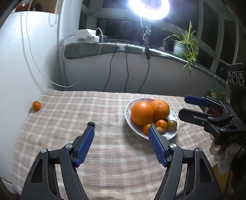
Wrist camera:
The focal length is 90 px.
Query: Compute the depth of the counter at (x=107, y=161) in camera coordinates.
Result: 0.184 m
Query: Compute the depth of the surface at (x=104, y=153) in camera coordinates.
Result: 0.199 m
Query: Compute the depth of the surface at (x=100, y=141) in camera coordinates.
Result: 0.226 m
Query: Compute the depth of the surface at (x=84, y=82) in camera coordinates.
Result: 0.516 m
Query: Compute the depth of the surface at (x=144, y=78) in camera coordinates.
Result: 0.518 m
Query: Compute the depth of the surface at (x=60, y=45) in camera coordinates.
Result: 0.377 m
